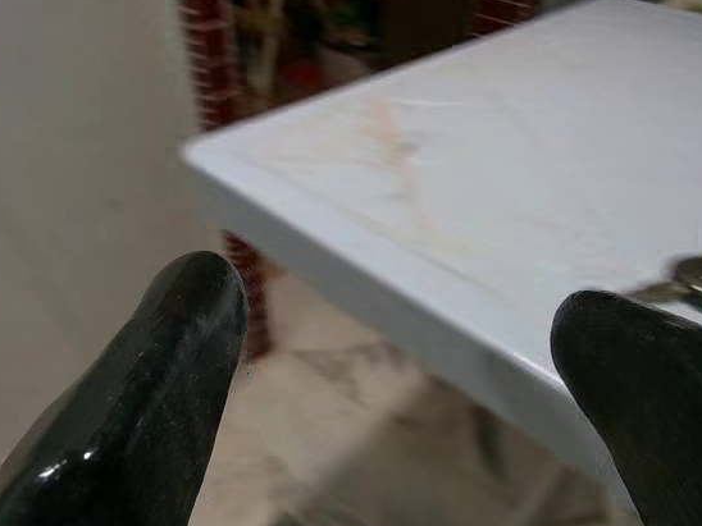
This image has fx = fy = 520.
pixel (577,387) depth value	9.5 cm.
pixel (351,499) distance from pixel (629,321)	85.8 cm.
distance between pixel (577,387) and pixel (636,365)	2.0 cm.
range pixel (65,314) to pixel (488,484)	74.2 cm.
pixel (377,465) depth value	88.6 cm.
camera range to pixel (629,321)	8.2 cm.
farther item, pixel (488,484) vs pixel (636,365)	Pixel (488,484).
